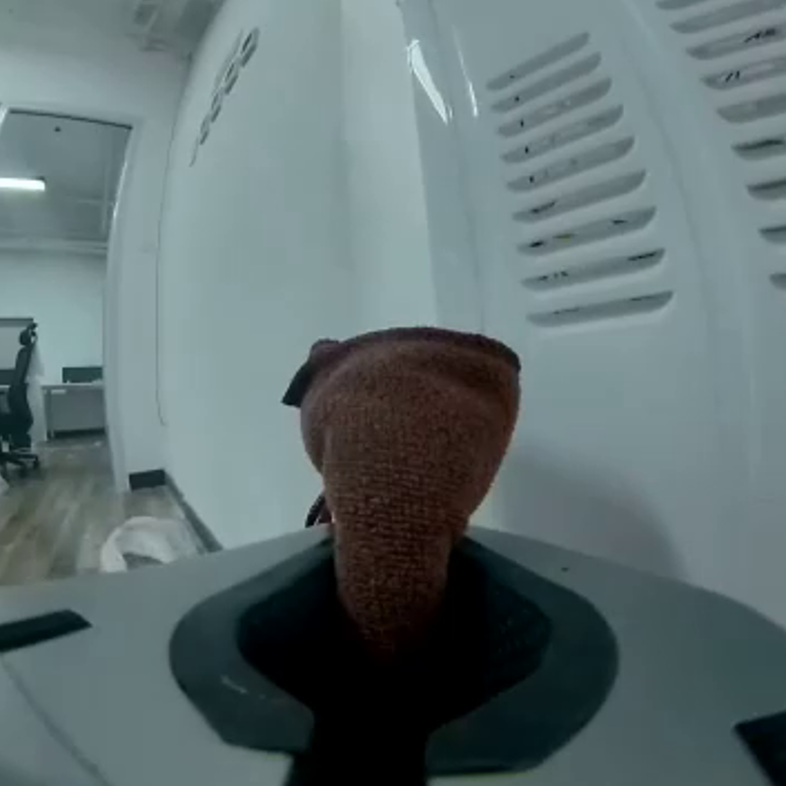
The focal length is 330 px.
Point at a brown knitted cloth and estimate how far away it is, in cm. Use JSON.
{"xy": [408, 415], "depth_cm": 7.3}
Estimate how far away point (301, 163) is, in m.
0.44
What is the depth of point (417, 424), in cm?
7.2
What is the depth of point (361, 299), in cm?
35.0
